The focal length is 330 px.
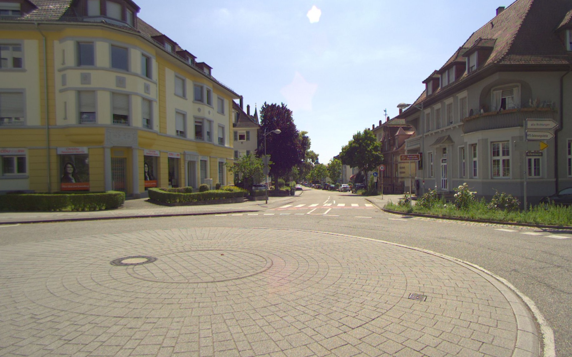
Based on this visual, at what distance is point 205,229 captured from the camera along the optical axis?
32.4 feet

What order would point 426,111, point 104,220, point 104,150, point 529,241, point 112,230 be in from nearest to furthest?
point 529,241 → point 112,230 → point 104,220 → point 104,150 → point 426,111

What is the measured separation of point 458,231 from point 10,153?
2626 centimetres

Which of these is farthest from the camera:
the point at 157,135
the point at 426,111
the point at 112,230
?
the point at 426,111

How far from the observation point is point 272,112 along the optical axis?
166 feet

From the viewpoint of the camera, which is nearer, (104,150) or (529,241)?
(529,241)

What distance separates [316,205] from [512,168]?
11.7 metres

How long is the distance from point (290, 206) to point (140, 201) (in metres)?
9.07

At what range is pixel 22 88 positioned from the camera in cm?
2178

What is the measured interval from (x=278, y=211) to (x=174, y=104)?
1692 cm

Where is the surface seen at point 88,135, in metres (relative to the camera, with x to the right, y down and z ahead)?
(-12.60, -2.64, 21.69)

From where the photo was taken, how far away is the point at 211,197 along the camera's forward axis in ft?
76.3

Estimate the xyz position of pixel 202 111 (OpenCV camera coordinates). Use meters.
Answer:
(-8.01, -6.18, 31.98)

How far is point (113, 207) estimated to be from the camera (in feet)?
55.7

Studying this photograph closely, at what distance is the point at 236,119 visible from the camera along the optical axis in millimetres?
52583

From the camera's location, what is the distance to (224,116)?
1508 inches

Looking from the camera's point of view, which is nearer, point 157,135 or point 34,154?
point 34,154

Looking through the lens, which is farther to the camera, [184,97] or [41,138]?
[184,97]

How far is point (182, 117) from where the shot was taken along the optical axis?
98.2 ft

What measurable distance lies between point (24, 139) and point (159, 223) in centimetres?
1633

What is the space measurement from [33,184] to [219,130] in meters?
18.7

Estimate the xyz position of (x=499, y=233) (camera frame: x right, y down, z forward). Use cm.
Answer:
(639, 160, 956)

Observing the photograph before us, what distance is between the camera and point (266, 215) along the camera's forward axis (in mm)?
14480
